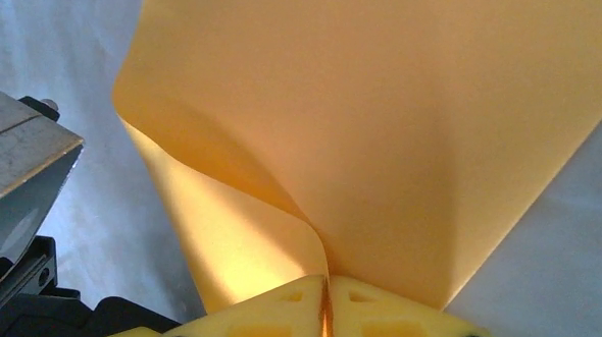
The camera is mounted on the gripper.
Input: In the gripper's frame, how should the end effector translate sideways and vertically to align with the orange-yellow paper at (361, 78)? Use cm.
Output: Right: 1 centimeter / up: 5 centimeters.
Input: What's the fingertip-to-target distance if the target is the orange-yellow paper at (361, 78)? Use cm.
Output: 5 centimeters.
